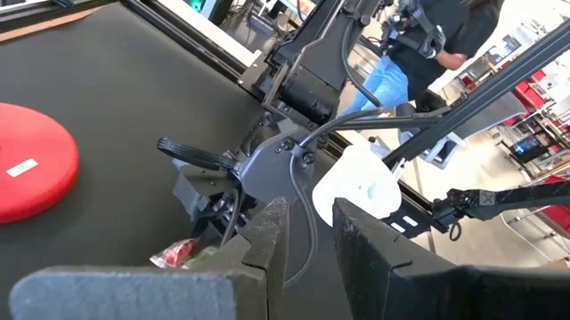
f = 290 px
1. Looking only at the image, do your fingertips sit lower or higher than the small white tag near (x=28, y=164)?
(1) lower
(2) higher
1
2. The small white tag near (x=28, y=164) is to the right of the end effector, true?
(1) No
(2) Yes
1
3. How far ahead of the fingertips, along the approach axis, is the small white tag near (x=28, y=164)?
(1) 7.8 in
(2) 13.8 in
1
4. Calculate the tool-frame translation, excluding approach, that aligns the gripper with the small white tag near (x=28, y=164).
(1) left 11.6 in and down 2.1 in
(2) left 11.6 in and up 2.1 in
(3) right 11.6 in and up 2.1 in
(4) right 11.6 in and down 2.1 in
1
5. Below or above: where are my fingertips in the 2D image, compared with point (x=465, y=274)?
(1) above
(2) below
1
